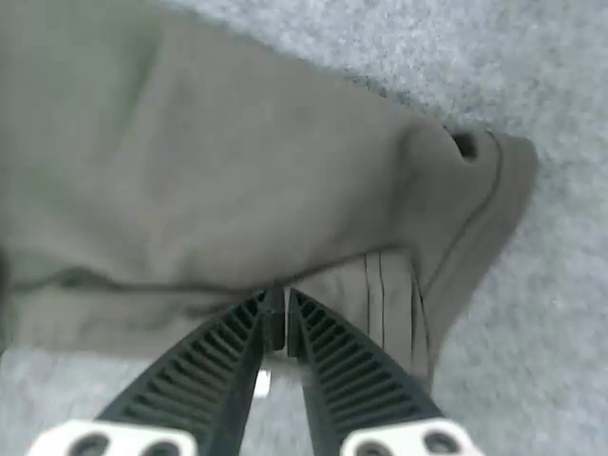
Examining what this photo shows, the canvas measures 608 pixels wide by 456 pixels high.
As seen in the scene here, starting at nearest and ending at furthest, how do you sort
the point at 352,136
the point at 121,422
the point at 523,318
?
the point at 121,422 → the point at 352,136 → the point at 523,318

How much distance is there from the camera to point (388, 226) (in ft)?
0.572

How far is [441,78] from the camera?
0.179 meters

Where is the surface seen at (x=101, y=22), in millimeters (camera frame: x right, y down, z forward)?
(-83, -80, 167)

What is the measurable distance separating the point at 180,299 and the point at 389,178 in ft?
0.324

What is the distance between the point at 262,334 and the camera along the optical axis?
120 mm

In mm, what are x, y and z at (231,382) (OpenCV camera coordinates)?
(-17, 33, 91)

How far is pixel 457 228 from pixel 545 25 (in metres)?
0.092

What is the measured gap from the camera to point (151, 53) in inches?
6.72

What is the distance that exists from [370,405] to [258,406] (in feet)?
0.439

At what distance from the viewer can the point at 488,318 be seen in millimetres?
201

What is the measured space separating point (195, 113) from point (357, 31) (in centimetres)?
7.4

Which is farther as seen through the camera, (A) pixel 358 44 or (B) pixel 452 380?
(B) pixel 452 380

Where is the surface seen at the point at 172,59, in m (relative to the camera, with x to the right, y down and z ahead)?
(-0.056, -0.068, 0.172)

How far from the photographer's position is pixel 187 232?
0.584 feet

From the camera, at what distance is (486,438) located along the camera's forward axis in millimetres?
215

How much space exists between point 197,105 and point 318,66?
52 mm

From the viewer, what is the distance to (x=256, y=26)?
172 mm

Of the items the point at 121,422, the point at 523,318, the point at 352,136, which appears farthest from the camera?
the point at 523,318

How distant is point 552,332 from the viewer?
0.205 m

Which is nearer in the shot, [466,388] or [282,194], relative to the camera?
[282,194]

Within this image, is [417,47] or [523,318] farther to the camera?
[523,318]

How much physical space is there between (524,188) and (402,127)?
59 millimetres
